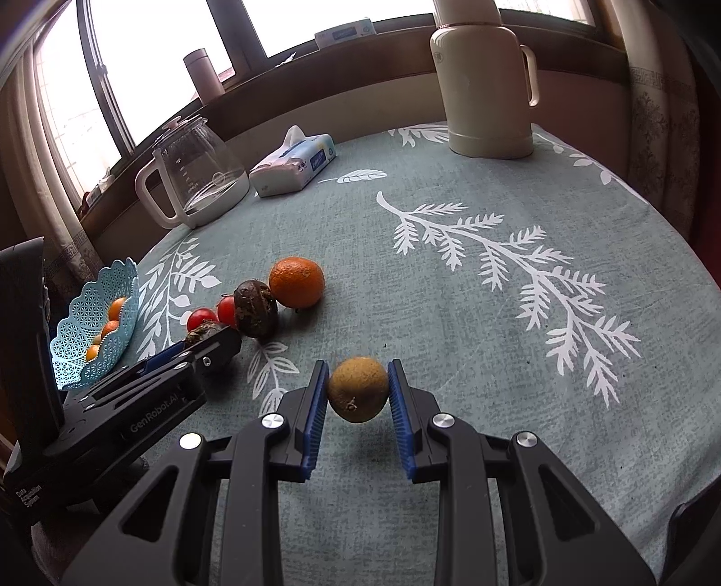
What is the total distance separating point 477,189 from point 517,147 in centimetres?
12.3

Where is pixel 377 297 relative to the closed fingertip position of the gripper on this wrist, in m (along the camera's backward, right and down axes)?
(-0.056, 0.012, -0.037)

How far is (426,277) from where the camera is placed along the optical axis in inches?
7.17

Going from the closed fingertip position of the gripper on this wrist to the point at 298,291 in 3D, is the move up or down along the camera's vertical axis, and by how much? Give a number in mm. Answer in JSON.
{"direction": "up", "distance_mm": 41}

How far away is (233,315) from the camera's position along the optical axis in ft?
0.640

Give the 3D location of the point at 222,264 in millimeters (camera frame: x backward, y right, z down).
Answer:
(-290, -155, -38)

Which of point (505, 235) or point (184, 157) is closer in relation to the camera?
point (505, 235)

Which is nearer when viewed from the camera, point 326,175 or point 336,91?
point 326,175

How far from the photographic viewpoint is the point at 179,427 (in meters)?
0.154

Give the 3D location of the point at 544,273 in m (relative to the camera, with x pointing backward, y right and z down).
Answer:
(-0.153, 0.122, -0.016)

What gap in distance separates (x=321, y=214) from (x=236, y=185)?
265 mm

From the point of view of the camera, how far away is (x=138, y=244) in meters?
0.738

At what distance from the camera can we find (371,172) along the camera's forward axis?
334 millimetres

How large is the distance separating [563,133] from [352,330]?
73.9cm

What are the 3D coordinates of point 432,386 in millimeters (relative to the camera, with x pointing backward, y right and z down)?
(-131, 37, 44)

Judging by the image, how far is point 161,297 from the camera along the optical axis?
0.296m

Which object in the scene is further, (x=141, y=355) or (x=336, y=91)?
(x=336, y=91)

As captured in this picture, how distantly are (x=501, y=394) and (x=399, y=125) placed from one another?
58.3 cm

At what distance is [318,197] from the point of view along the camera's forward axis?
1.051 feet

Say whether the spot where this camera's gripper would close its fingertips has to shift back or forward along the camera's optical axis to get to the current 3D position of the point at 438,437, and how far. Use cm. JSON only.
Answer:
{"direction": "back", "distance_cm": 5.8}

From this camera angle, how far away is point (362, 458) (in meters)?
0.116

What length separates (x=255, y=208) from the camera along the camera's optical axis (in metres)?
0.369

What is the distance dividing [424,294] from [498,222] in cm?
9.9

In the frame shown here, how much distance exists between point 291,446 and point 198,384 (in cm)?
6.1

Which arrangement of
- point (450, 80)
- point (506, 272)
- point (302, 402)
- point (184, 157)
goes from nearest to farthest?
point (302, 402)
point (506, 272)
point (450, 80)
point (184, 157)

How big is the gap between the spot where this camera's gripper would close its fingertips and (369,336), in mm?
39

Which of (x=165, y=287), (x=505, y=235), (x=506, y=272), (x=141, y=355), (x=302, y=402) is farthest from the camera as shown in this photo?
(x=165, y=287)
